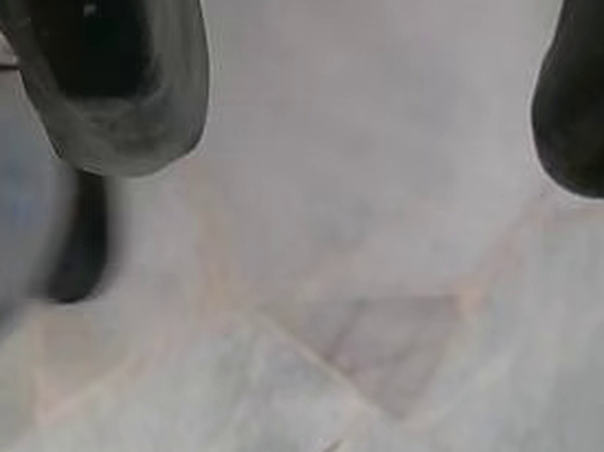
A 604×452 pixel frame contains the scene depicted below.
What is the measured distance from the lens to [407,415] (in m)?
0.632

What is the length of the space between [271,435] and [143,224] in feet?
0.569

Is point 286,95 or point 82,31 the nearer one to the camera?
point 82,31

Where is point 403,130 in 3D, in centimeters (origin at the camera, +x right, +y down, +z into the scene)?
(7.4, -7.1, 63.8)

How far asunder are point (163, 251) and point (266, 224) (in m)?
0.075

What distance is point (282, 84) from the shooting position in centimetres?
62.7

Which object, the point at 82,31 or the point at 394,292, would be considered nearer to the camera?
the point at 82,31

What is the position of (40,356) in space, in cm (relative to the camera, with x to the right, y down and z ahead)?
(-18.1, 9.0, 60.5)

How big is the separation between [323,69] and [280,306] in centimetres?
17.5

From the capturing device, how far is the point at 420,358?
63.4cm

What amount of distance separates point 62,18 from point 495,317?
60.5cm

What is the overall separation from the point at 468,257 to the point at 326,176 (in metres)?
0.121

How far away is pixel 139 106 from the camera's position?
76 millimetres

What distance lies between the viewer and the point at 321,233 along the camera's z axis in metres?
0.629

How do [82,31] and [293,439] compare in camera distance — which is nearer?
[82,31]

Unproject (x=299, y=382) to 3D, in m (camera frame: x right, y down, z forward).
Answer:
(-0.002, 0.110, 0.623)

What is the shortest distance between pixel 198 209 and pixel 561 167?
529 mm

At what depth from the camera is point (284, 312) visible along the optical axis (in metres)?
0.624

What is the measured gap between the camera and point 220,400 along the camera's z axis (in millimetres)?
617

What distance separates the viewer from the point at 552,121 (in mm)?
99

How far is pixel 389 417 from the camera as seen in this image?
0.630 metres
